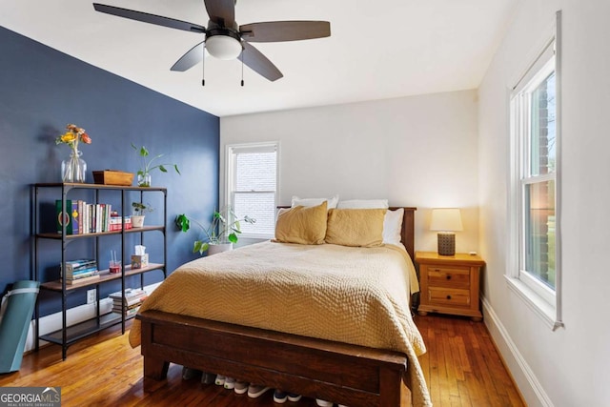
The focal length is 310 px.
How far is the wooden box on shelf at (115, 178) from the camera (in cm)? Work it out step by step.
Edges: (92, 176), (133, 179)
Physical span ≈ 36.2 cm
Span in the image = √((133 - 92)² + (179 - 176)²) = 41 px
Distance from the camera = focal length × physical span / span in the image = 310 × 36.2 / 41 = 273.7 cm
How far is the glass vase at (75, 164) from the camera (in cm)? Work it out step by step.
Edges: (72, 151), (72, 182)
Physical span ≈ 25.5 cm
Span in the image = 182 - 151 = 31 px
Distance from the camera = focal length × physical span / span in the image = 310 × 25.5 / 31 = 255.0 cm
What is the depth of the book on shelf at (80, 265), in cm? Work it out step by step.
Edges: (64, 266), (96, 263)
Physical span ≈ 26.6 cm
Span in the image = √((96 - 64)² + (266 - 263)²) = 32 px
Distance from the camera = focal length × physical span / span in the image = 310 × 26.6 / 32 = 257.7 cm
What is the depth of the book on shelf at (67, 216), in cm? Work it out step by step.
Edges: (67, 199), (69, 234)
Physical span ≈ 27.3 cm
Span in the image = √((69 - 67)² + (234 - 199)²) = 35 px
Distance from the camera = focal length × physical span / span in the image = 310 × 27.3 / 35 = 241.8 cm
